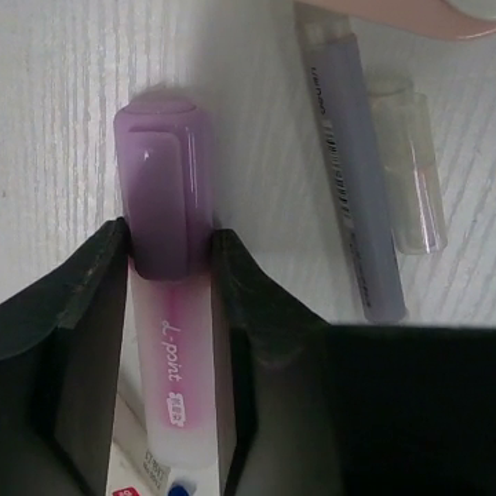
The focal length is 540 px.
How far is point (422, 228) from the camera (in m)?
0.138
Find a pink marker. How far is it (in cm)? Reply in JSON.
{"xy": [161, 131], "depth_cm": 12.6}
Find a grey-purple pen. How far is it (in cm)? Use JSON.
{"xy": [329, 48], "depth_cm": 12.2}
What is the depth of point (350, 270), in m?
0.147
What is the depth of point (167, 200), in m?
0.131
